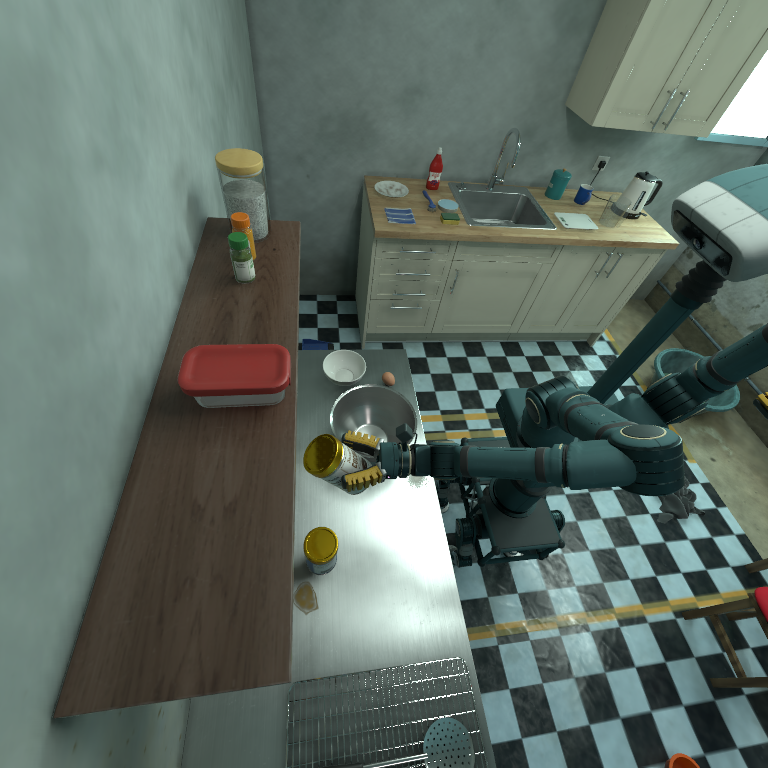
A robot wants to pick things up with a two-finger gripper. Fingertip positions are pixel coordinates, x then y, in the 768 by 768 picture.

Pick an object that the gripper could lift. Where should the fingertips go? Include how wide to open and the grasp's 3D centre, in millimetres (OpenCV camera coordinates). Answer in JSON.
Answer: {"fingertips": [[225, 252], [255, 249]], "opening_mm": 60, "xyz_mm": [-302, -281, 802]}

